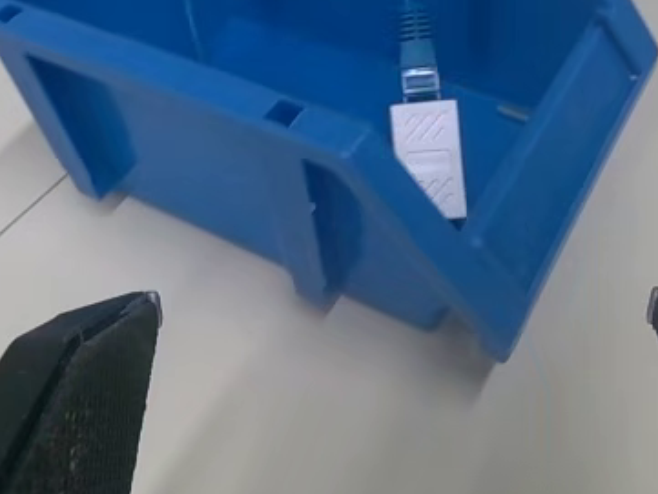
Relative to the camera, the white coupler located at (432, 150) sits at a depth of 7.9 in.
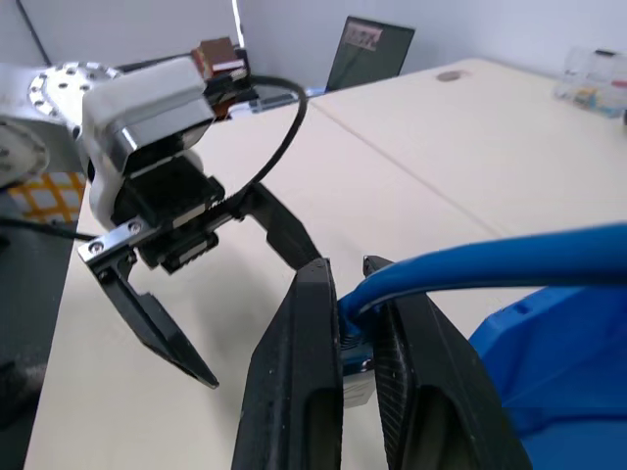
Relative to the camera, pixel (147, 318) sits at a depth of 7.0 in.
